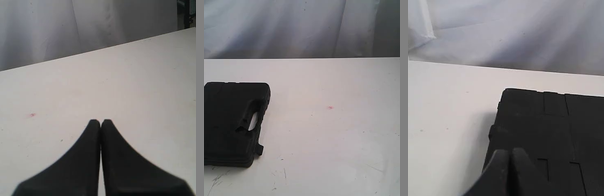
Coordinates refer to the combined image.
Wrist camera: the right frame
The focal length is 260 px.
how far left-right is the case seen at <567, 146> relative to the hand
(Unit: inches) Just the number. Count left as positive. -2.9
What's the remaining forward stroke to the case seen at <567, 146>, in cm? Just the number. 18.9
